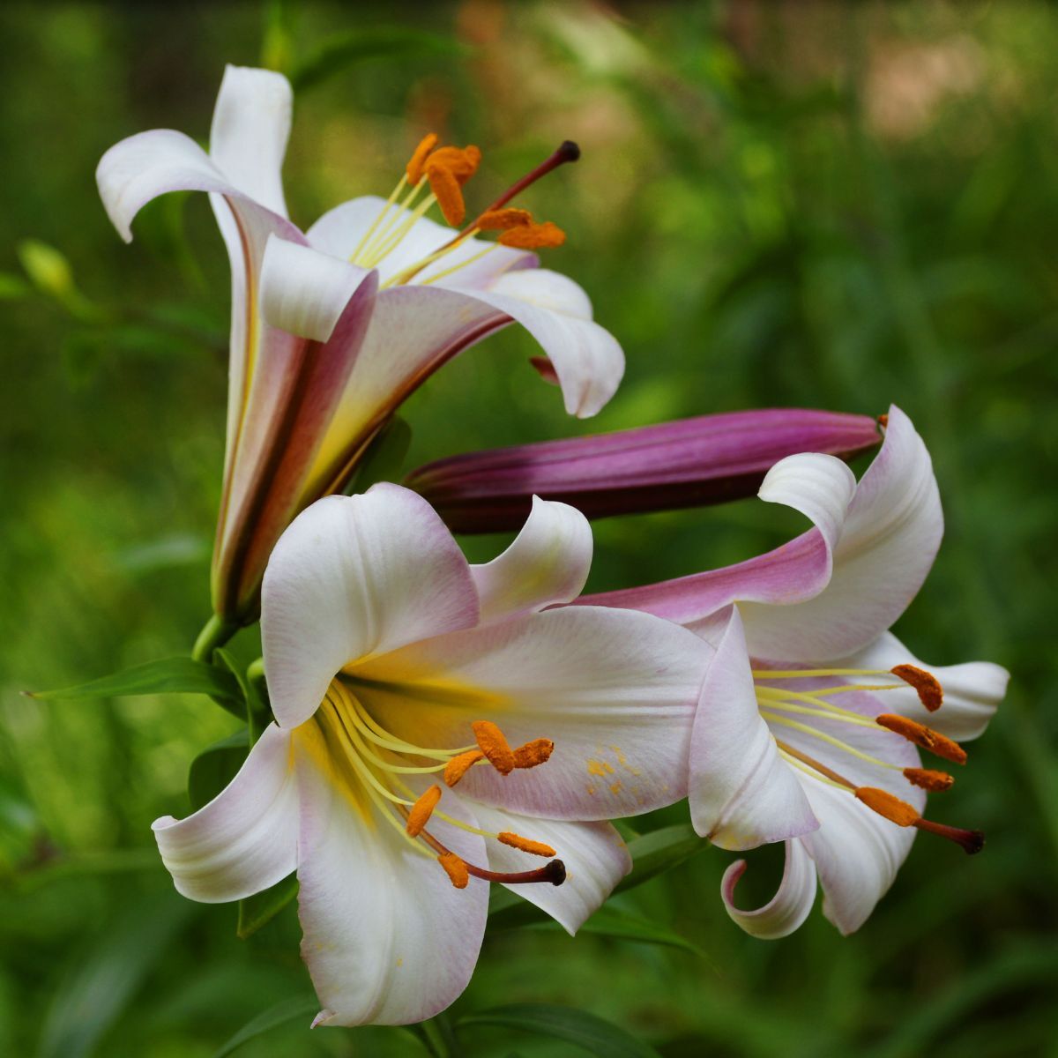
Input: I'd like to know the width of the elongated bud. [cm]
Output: 2.4
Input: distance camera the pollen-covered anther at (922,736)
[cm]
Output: 48.4
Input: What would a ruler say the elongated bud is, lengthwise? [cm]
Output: 13.5
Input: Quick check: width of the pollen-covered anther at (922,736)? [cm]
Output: 0.5
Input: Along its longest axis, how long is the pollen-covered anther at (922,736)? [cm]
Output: 2.7
